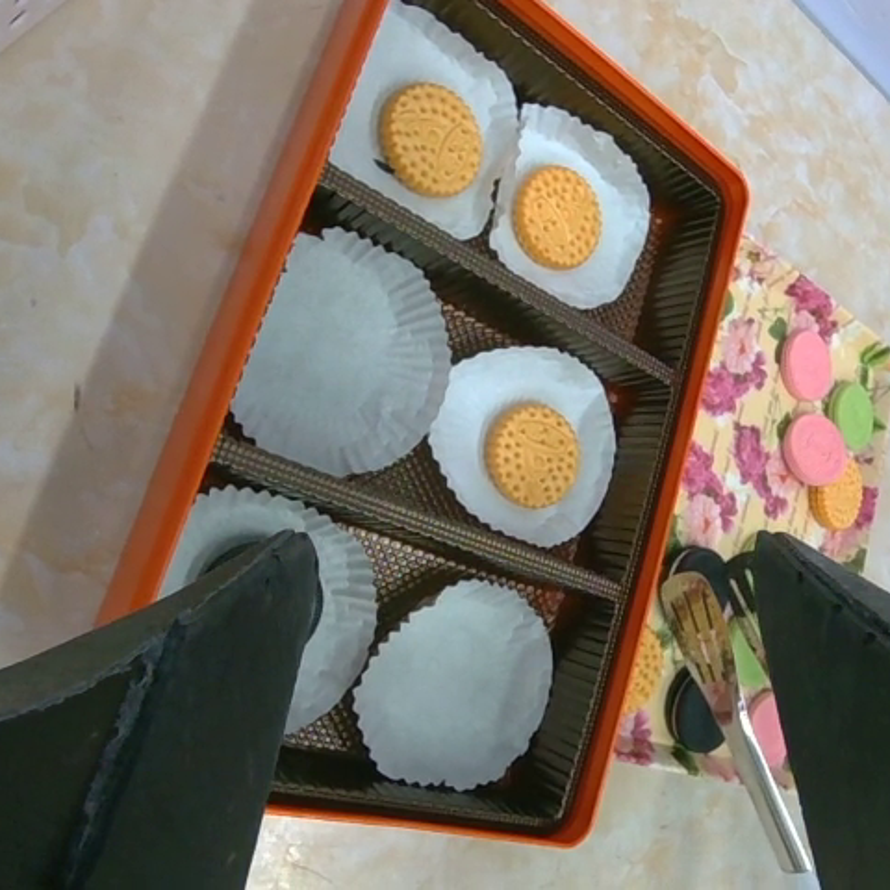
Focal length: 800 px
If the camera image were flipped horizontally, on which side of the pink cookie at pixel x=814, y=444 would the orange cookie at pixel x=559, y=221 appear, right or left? right
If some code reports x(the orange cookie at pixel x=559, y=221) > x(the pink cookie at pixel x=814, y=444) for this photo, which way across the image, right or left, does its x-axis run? left
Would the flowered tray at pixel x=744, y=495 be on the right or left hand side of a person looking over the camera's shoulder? right
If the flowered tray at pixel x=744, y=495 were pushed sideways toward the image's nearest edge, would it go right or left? right
